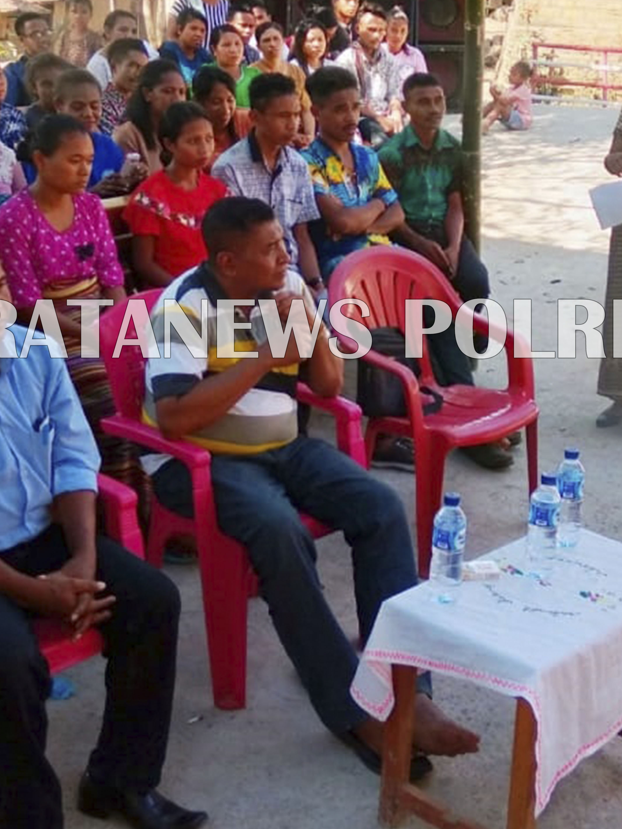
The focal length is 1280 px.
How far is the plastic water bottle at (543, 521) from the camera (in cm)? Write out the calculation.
Endpoints: (546, 474), (540, 581)
True span ≈ 25.8 cm
Span in pixels = √((546 - 540)² + (581 - 474)²) = 107 px
Distance = focal length · true span / span in pixels = 1280 · 25.8 / 107 = 308.6 cm
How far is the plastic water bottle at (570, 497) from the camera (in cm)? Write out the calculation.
Endpoints: (570, 447), (569, 547)
True span ≈ 26.3 cm
Span in pixels = √((570 - 569)² + (547 - 447)²) = 100 px
Distance = focal length · true span / span in pixels = 1280 · 26.3 / 100 = 336.6 cm
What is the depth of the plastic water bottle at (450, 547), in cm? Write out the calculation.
Endpoints: (452, 492), (443, 603)
True span ≈ 25.1 cm
Span in pixels = √((452 - 443)² + (603 - 492)²) = 111 px
Distance = focal length · true span / span in pixels = 1280 · 25.1 / 111 = 289.4 cm
